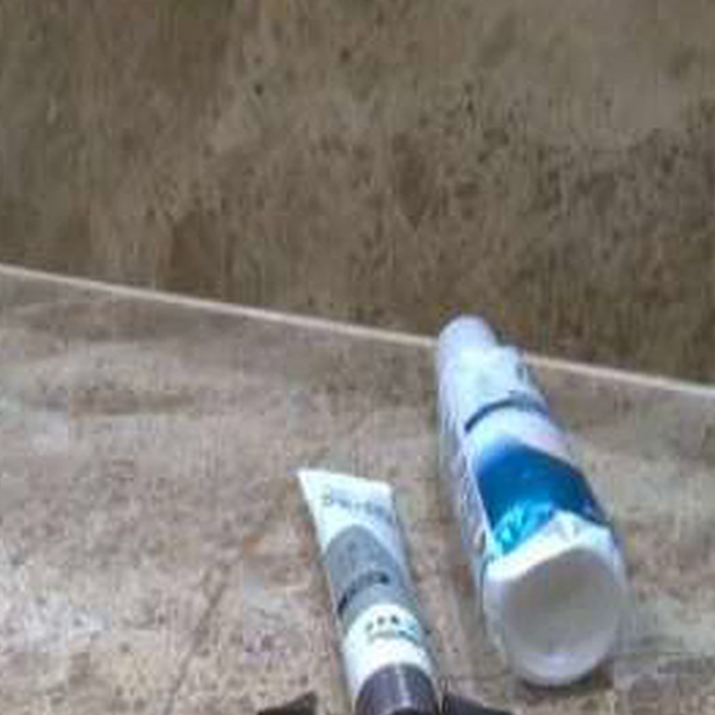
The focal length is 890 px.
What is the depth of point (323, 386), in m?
0.384
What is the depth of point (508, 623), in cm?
23.2
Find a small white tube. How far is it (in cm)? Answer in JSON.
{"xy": [369, 599], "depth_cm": 24.2}
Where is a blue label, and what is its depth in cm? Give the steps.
Position in the image: (519, 506)
Endpoints: (484, 504), (581, 477)
Apparent size = √((581 − 484)² + (504 − 477)²) = 101 px
True size ≈ 2.7 cm
Distance = focal length × true size ÷ apparent size = 890 × 2.7 ÷ 101 = 23.8 cm
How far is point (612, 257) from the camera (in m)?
0.352
